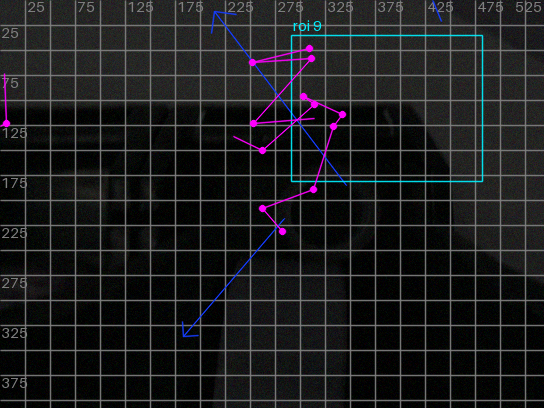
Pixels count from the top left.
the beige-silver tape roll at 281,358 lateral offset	1.4 cm left
